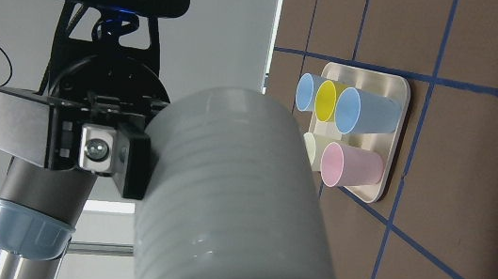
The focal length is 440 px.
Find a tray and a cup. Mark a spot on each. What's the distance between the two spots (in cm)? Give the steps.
Tray: at (390, 85), depth: about 74.1 cm
Cup: at (345, 165), depth: about 71.2 cm
Difference in the image plane: about 15.9 cm
Depth difference = 74.1 - 71.2 = 2.9 cm
Total distance = sqrt(difference in the image plane^2 + depth difference^2) = sqrt(15.9^2 + 2.9^2) = 16.2 cm
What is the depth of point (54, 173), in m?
0.35
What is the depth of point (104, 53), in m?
0.26
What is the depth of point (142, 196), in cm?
14.8
